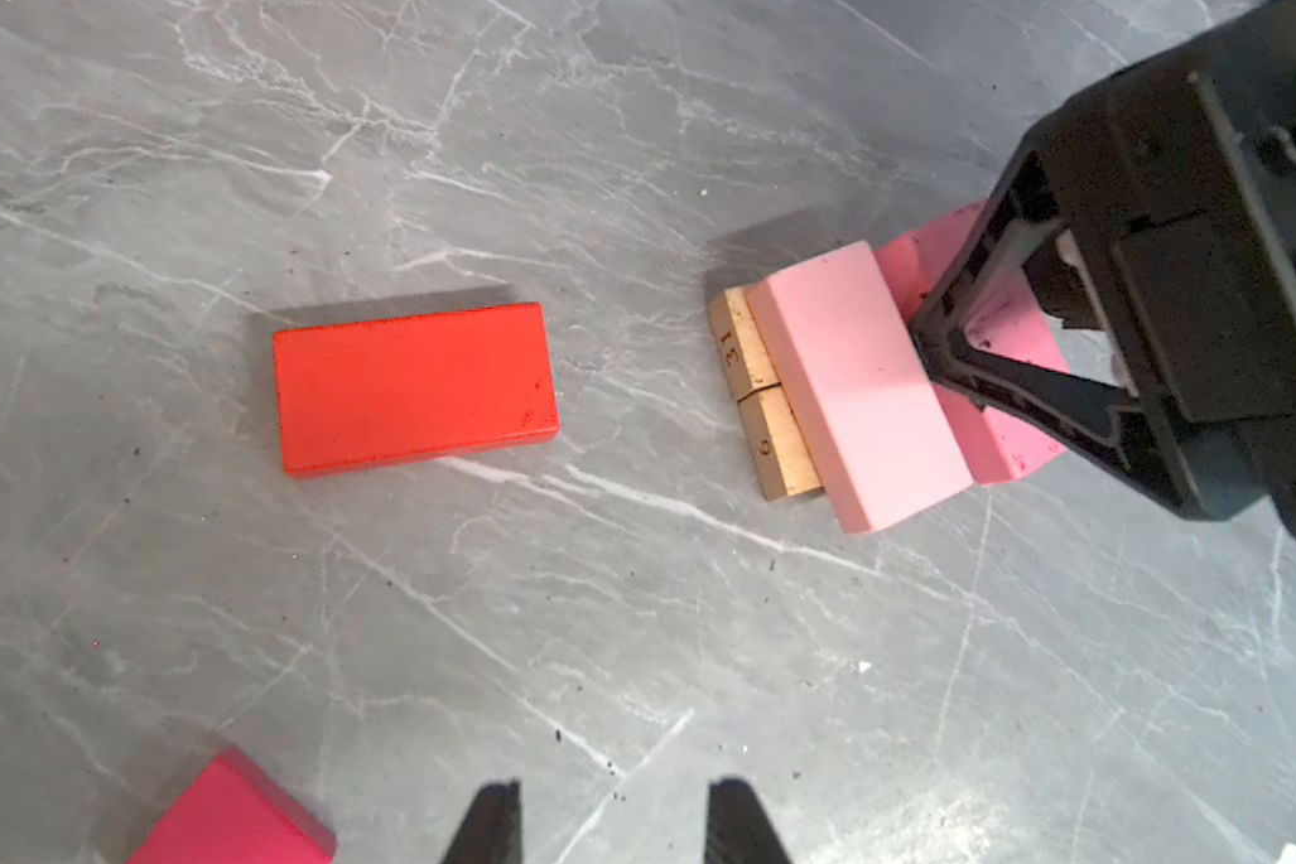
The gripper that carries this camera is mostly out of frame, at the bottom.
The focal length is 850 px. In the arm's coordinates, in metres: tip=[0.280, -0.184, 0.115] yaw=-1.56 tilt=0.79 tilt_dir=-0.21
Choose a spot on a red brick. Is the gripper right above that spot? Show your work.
Red brick: pixel (415, 384)
Spot straight below the gripper: (505, 735)
Offset right in the picture ≈ -0.024 m
Offset up in the picture ≈ 0.070 m
Picture right, in the arm's axes = (cos(yaw), sin(yaw)) = (cos(-1.56), sin(-1.56)) = (0.011, -1.000)
Picture up, in the arm's axes = (-sin(yaw), cos(yaw)) = (1.000, 0.011)
Move = offset right × picture right + offset up × picture up = -0.024 × (0.011, -1.000) + 0.070 × (1.000, 0.011) = (0.070, 0.025) m
Goal = tip + move = (0.280, -0.184) + (0.070, 0.025) = (0.350, -0.159) m
Length of the move = √(0.070² + 0.025²) = 0.074 m
Lined up (within 0.02 m)? 0.074 ≥ 0.02, so no
